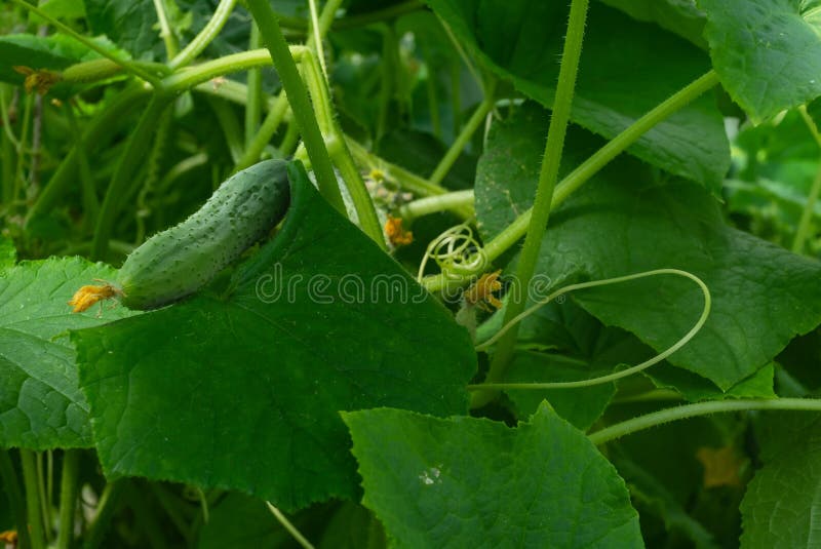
Depth comparison of the vine stem near (590, 168) and point (161, 437): the farther is the vine stem near (590, 168).
From where the picture was taken, the green cucumber near (205, 238) is about 50.4 cm away.
Comparing the green leaf near (272, 366) and point (690, 162), the smaller distance from the camera belongs to the green leaf near (272, 366).
The green leaf near (272, 366) and the green cucumber near (205, 238) sit about 6.2 cm from each other.
The depth of point (558, 236) is 61.1 cm.
